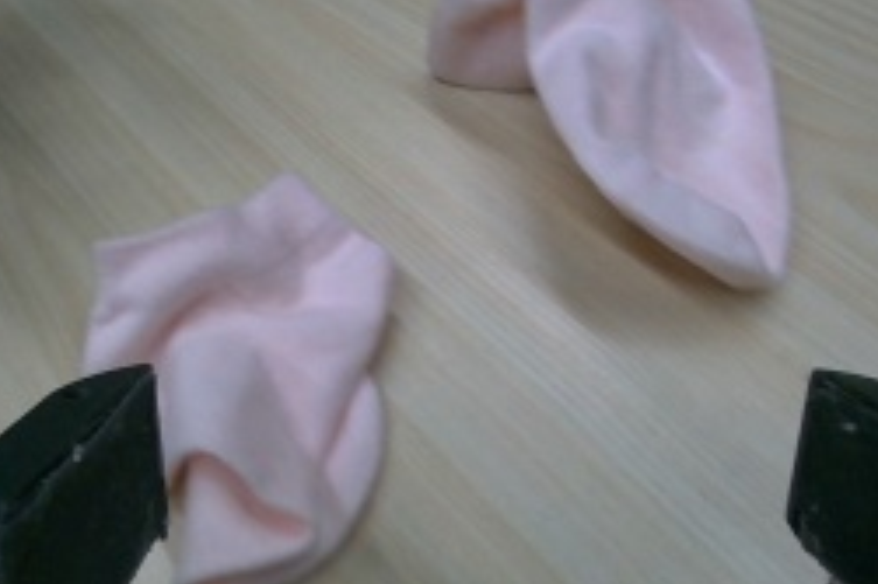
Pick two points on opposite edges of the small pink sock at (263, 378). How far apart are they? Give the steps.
Actual size ≈ 8.5 cm
Edge pixels: (199, 219), (333, 549)
Apparent size = √((333 − 199)² + (549 − 219)²) = 356 px
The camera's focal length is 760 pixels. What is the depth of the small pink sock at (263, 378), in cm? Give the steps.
Distance = focal length × actual size ÷ apparent size = 760 × 8.5 ÷ 356 = 18.1 cm
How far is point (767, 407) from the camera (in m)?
0.180
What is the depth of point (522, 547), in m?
0.170
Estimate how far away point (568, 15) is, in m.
0.200
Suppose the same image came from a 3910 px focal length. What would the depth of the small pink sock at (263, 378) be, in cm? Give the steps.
Distance = focal length × actual size ÷ apparent size = 3910 × 8.5 ÷ 356 = 93.4 cm
